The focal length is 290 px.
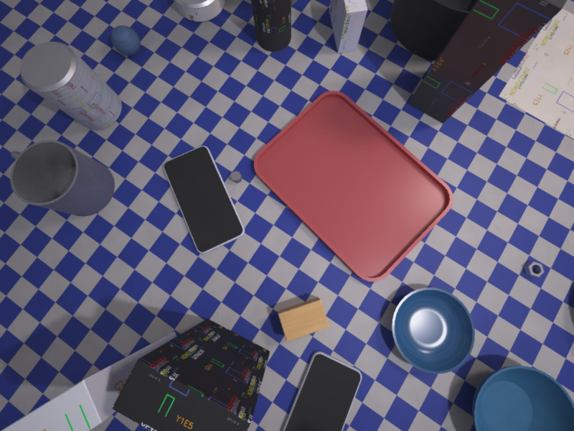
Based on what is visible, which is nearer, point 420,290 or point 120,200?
point 420,290

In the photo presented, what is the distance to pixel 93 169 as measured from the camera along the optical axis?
41.1 cm

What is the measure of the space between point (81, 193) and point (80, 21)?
34.7 cm

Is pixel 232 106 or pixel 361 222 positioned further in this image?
pixel 232 106

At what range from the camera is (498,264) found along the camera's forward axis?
42.5 cm

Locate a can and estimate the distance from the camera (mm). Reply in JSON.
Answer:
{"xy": [70, 85], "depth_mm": 378}

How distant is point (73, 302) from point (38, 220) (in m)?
0.143

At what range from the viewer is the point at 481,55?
13.30 inches

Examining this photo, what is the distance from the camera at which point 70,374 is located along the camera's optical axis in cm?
40.8

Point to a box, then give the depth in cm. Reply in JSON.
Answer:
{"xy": [196, 382], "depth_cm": 23.6}

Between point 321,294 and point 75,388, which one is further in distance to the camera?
point 321,294

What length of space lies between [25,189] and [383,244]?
0.505 m

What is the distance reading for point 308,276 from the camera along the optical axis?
16.79 inches

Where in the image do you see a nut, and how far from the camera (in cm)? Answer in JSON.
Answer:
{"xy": [537, 267], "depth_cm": 41.9}

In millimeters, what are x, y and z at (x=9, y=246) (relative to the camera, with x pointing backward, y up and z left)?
(-443, -47, 424)

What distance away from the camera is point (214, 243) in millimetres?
430

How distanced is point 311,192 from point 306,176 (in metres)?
0.028

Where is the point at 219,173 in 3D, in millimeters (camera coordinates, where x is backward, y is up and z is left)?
(-455, 66, 106)

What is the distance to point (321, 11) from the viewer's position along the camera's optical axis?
50.9 centimetres

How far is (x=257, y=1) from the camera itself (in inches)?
16.08
